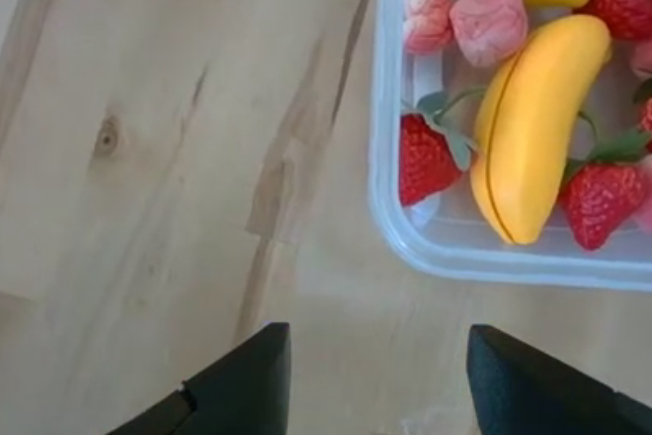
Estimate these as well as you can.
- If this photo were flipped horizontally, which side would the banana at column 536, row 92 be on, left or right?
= left
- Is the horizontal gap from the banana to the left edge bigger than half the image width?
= yes
